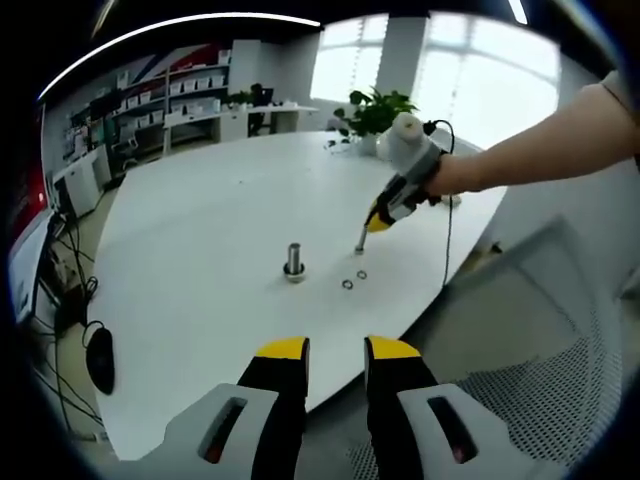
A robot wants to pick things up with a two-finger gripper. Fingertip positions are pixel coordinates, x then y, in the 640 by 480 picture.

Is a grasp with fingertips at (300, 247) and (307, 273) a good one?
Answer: Yes

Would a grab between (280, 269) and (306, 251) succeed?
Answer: Yes

